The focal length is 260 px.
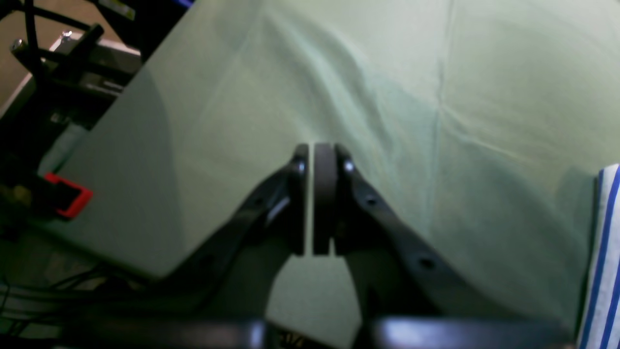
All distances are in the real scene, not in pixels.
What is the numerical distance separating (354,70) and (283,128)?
10.9 cm

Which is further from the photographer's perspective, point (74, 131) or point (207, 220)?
point (74, 131)

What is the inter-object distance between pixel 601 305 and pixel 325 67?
31.7 centimetres

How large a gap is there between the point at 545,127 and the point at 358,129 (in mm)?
185

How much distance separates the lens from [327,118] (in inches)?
10.65

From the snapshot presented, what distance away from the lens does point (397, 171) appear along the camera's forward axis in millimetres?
243

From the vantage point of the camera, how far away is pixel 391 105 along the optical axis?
0.904 feet

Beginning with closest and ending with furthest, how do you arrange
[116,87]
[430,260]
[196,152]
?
1. [430,260]
2. [196,152]
3. [116,87]

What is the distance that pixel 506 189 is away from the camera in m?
0.232

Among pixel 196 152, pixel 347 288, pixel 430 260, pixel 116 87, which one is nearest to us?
pixel 430 260

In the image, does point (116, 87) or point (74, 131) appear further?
point (116, 87)

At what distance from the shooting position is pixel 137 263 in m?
0.215

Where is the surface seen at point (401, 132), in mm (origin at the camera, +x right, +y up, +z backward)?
(86, 44, -260)

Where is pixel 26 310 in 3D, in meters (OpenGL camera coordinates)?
(-0.557, -0.258, -0.494)

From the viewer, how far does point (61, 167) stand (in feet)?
0.852

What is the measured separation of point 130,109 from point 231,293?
0.309 metres

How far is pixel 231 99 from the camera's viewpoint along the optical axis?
28.7cm

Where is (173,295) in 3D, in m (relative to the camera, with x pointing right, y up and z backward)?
(-0.029, -0.024, -0.053)

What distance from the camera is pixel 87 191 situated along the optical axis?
237 millimetres

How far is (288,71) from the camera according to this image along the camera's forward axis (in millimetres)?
302

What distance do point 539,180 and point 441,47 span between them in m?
0.181

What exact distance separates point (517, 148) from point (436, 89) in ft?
0.319

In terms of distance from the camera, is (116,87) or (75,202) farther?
(116,87)
